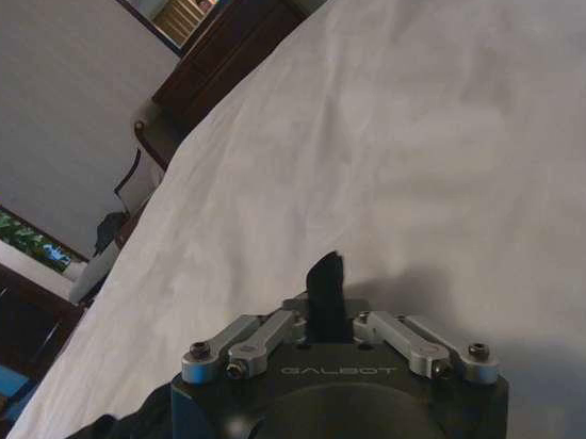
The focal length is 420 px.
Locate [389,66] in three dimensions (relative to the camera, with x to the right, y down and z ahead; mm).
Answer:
(96, -153, 410)

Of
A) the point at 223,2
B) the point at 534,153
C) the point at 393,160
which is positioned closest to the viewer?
the point at 534,153

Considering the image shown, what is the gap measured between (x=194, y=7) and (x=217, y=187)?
2.790 m

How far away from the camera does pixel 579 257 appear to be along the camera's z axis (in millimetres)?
157

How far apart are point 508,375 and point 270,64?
111.4 cm

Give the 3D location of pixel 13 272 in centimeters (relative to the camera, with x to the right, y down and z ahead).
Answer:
(-292.9, 55.2, 442.2)

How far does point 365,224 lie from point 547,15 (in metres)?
0.187

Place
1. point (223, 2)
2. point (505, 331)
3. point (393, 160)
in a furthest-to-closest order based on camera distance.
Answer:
point (223, 2) > point (393, 160) > point (505, 331)

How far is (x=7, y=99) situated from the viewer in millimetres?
3387

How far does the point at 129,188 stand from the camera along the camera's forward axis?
3686mm

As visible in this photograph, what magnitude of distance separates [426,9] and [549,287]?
364 millimetres

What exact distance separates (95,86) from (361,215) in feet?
11.737

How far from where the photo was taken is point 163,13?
9.803 ft

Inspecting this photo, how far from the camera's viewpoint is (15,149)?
11.885ft

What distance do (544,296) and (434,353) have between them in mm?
65

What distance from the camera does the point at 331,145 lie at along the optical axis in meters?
0.418

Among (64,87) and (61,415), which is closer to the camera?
(61,415)

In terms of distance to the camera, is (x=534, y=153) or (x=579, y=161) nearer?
(x=579, y=161)

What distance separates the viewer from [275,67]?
40.31 inches

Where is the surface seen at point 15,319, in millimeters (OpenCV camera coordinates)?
(-2781, 999, 4238)

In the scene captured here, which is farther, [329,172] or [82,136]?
[82,136]

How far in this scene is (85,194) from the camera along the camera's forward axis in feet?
12.586

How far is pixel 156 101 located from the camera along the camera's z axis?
9.503ft
